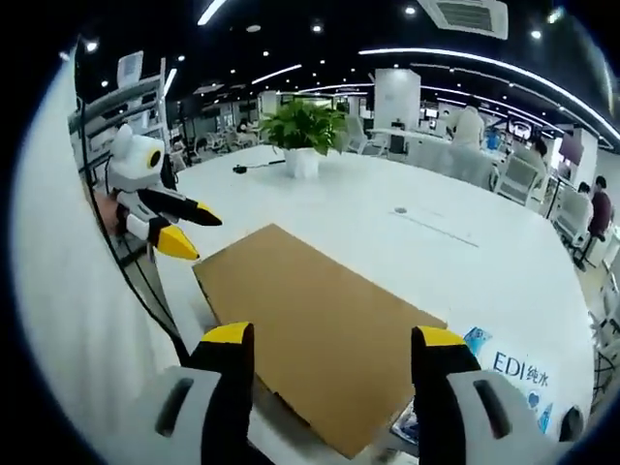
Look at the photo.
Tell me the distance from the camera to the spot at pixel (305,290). about 215 millimetres
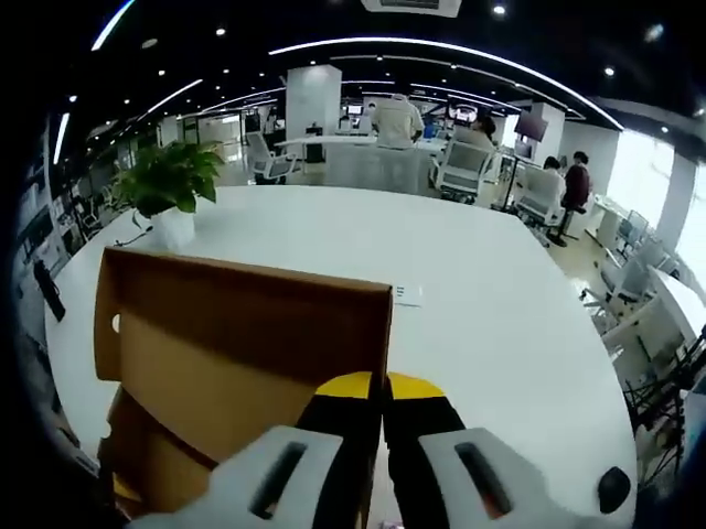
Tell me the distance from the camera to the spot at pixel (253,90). about 4000 millimetres
